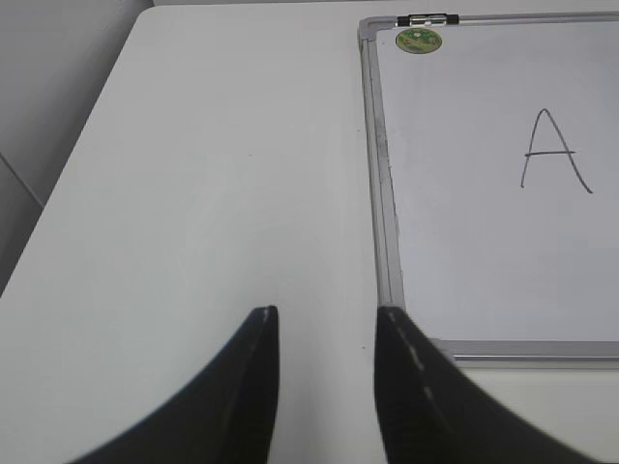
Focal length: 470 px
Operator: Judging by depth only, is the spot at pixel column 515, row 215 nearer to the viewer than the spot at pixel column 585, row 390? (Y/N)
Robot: N
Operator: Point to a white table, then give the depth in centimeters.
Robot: column 194, row 174, 48 cm
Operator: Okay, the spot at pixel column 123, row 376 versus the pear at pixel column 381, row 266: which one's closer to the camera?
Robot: There isn't a pear in this view.
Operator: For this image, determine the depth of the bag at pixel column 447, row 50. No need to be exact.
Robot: I can't find the bag in this picture.
